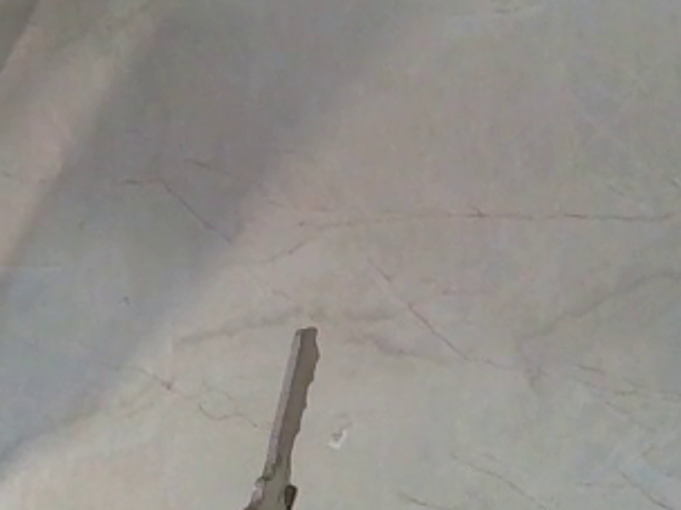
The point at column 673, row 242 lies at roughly 275 mm from the camera.
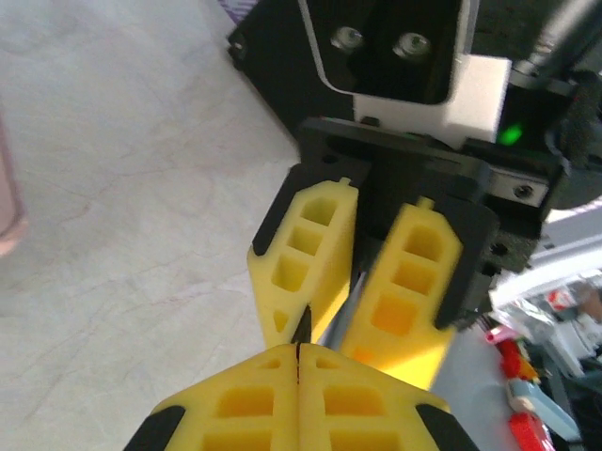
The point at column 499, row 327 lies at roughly 756 mm from the camera.
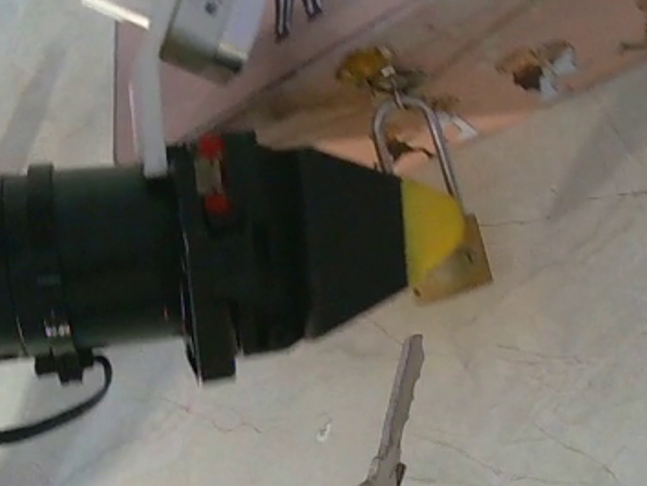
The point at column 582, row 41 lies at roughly 243 mm from the camera.
